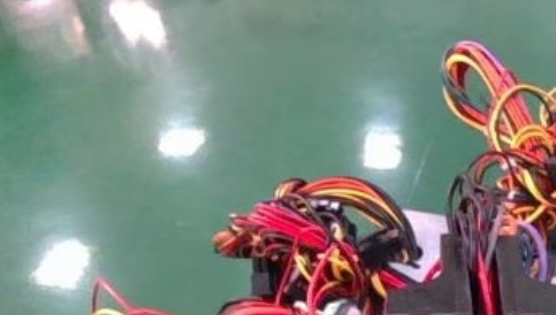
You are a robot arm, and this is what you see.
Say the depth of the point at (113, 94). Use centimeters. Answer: The depth is 283.2 centimeters.
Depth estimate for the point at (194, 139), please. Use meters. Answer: 2.472 meters or so.
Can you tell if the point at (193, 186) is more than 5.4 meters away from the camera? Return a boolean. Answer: False
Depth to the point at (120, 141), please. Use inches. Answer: That's 99.8 inches.
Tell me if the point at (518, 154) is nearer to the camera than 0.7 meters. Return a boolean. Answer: True
